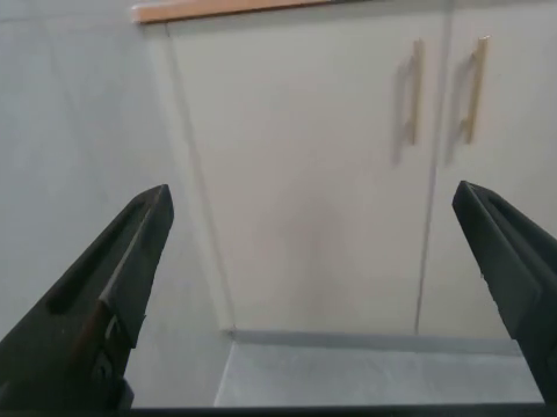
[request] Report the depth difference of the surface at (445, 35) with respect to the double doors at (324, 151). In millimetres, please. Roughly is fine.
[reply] Close to -106 mm.
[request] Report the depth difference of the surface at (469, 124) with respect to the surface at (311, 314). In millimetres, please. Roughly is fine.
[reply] Close to -256 mm.
